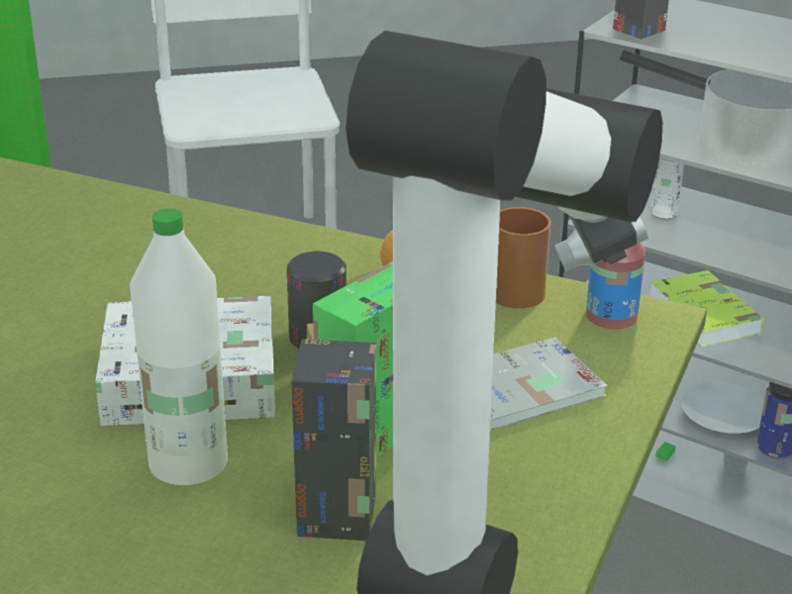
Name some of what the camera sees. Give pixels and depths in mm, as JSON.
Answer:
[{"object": "bottle", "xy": [616, 290], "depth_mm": 1756}, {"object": "box", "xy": [335, 439], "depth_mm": 1365}]

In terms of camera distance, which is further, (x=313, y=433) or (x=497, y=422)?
(x=497, y=422)

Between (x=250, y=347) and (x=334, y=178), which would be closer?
(x=250, y=347)

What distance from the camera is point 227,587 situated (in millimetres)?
1372

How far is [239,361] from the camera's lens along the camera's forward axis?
63.06 inches

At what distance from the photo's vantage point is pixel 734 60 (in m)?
2.403

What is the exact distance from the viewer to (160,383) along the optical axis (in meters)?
1.439

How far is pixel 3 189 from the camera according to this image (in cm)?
210.5

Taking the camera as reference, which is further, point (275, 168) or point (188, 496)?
point (275, 168)

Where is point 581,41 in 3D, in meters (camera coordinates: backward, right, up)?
(-2.523, 0.340, 0.469)

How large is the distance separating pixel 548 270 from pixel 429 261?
110.90 inches

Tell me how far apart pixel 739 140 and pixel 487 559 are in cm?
153.0

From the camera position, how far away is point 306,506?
141.4cm

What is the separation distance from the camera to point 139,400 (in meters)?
1.583

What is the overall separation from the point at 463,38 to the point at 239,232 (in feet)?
10.874

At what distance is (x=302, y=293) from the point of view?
66.35 inches

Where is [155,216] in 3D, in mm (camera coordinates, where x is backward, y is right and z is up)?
(-1380, -241, 81)

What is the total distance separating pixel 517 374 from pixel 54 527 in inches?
22.50
